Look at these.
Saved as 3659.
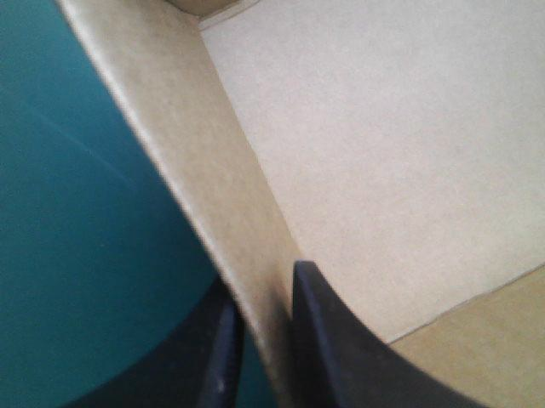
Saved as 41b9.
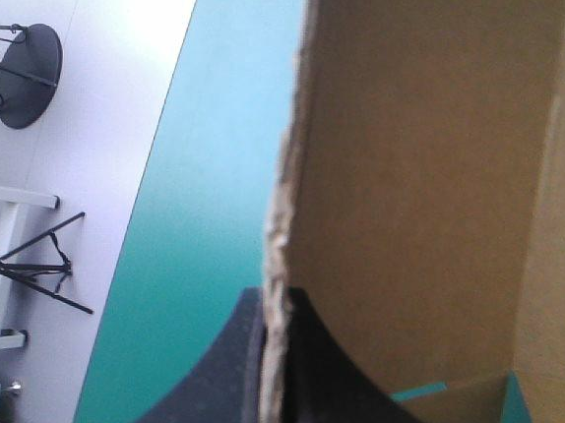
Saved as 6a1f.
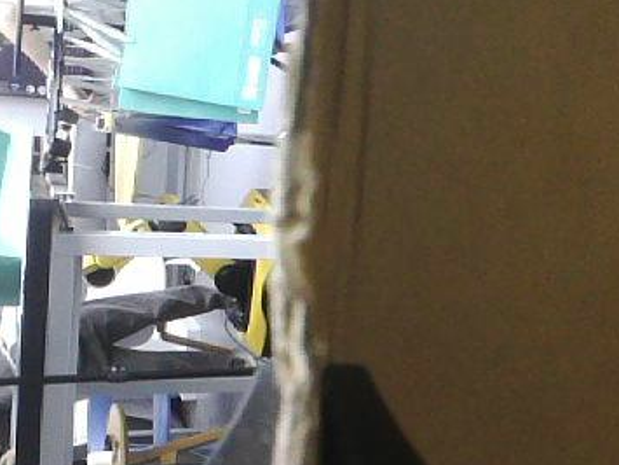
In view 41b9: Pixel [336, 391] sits 75 mm from the camera.
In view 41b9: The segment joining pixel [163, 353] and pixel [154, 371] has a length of 21 mm.
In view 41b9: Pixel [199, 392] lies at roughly 74 mm from the camera.
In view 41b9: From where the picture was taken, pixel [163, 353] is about 470 mm away.
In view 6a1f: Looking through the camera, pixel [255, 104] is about 3108 mm away.
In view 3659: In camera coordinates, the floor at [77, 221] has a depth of 193 mm.
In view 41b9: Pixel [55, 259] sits 1971 mm from the camera.
